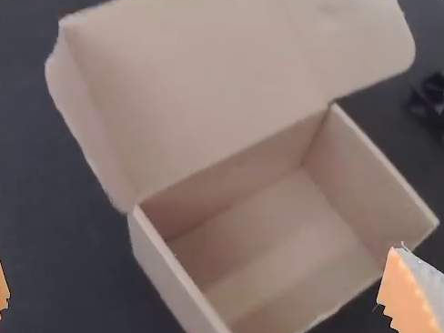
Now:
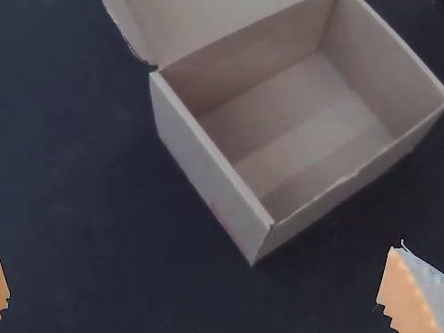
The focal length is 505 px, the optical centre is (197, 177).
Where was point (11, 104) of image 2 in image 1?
out of view
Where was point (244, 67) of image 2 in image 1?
[224, 190]
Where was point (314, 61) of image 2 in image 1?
[295, 177]
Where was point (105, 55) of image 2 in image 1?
[82, 165]
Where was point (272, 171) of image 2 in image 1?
[249, 295]
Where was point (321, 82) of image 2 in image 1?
[302, 200]
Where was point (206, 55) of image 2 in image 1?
[186, 183]
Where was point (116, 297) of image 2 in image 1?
out of view
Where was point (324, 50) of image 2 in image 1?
[306, 166]
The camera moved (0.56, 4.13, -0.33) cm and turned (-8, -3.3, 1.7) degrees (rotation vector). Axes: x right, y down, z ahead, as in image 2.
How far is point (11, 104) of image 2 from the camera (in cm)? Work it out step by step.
In image 1: out of view, so can't triangulate
Depth by eye ≈ 41.1 cm
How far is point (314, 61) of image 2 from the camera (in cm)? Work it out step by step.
In image 1: (295, 177)
Lens distortion: too large to triangulate
Depth by eye ≈ 43.3 cm
